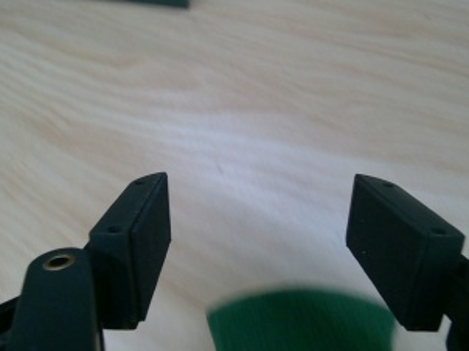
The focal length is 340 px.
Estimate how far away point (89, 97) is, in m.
0.23
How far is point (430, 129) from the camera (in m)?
0.20
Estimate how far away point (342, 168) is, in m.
0.19
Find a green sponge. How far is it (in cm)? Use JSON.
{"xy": [300, 330], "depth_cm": 13.1}
